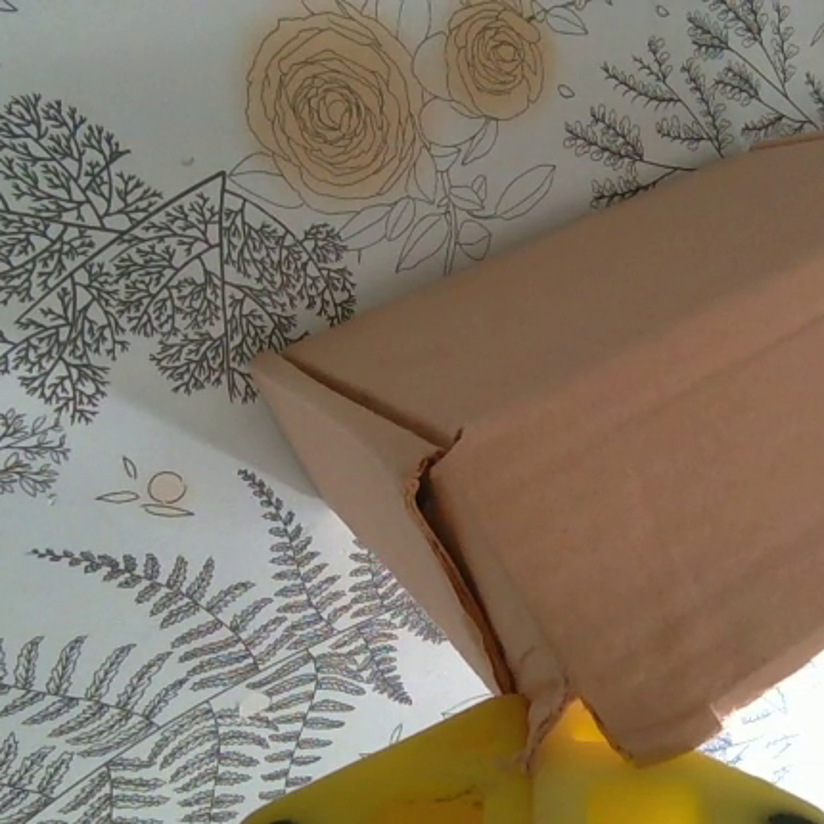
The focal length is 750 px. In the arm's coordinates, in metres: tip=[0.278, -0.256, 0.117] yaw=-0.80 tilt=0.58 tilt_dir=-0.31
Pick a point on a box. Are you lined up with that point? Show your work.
Box: at (763, 441)
Going straight down, the gripper lands at: (320, 537)
Offset right in the image ≈ 0.031 m
Offset up in the image ≈ 0.035 m
Image right, in the arm's axes = (cos(yaw), sin(yaw)) = (cos(-0.80), sin(-0.80)) = (0.697, -0.717)
Image up, in the arm's axes = (-sin(yaw), cos(yaw)) = (0.717, 0.697)
Move = offset right × image right + offset up × image up = 0.031 × (0.697, -0.717) + 0.035 × (0.717, 0.697) = (0.047, 0.002) m
New position = tip + move = (0.278, -0.256) + (0.047, 0.002) = (0.325, -0.254) m
Distance to move = √(0.047² + 0.002²) = 0.047 m
Lined up (within 0.02 m)? 0.047 ≥ 0.02, so no
